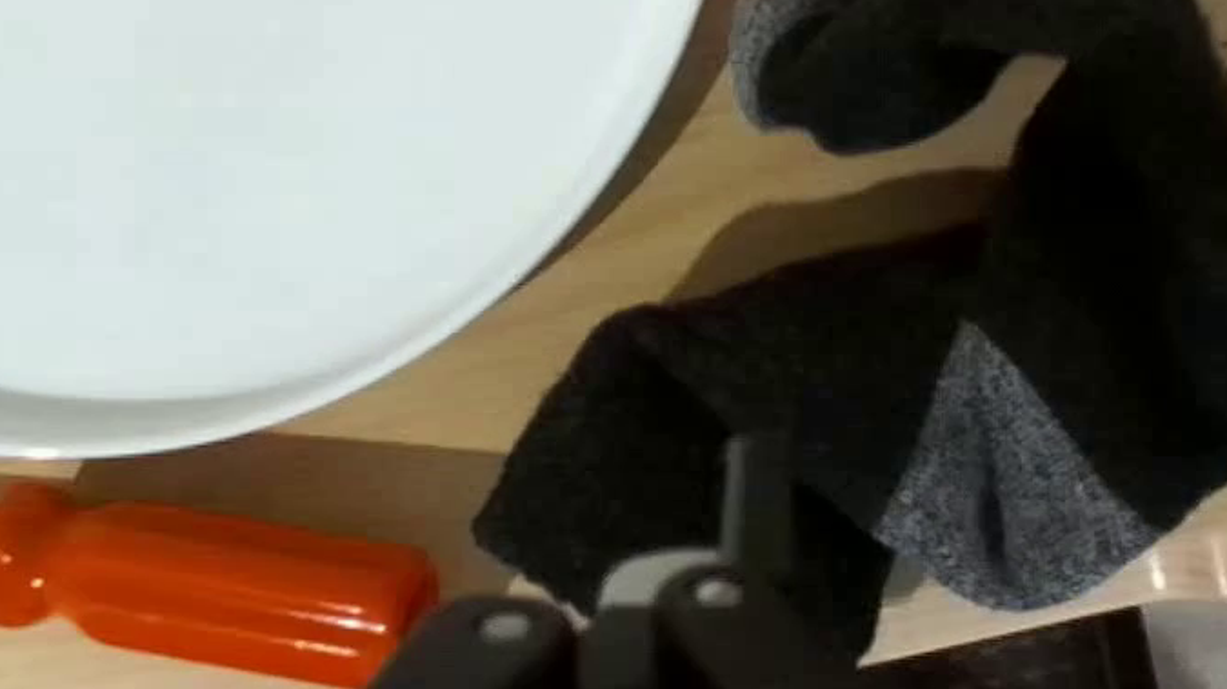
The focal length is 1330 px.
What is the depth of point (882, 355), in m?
0.247
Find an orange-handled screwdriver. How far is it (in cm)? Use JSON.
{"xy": [186, 584], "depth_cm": 24.8}
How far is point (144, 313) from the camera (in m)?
0.270
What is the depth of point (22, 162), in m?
0.269
